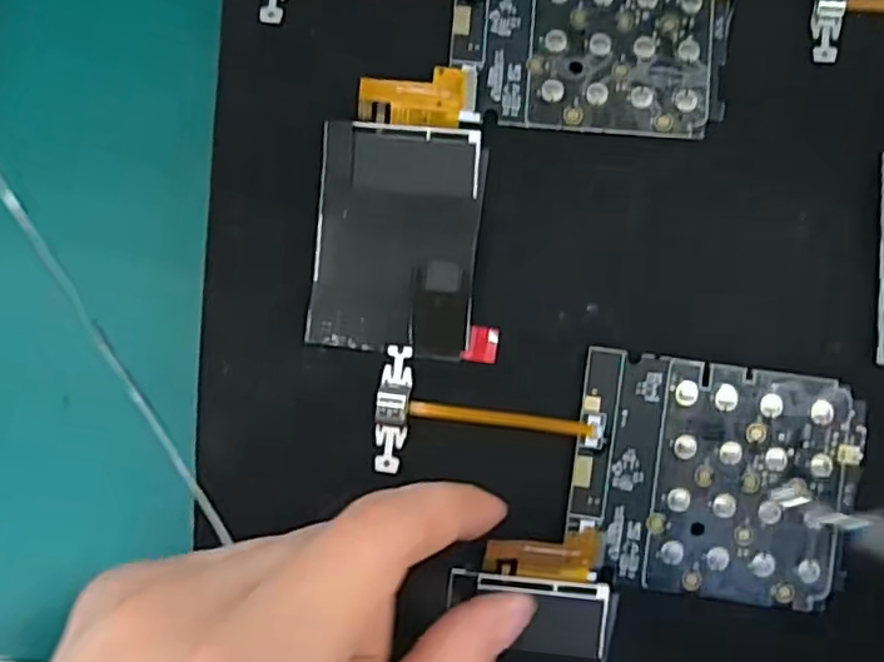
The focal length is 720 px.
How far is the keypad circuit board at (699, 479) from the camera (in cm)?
19.5
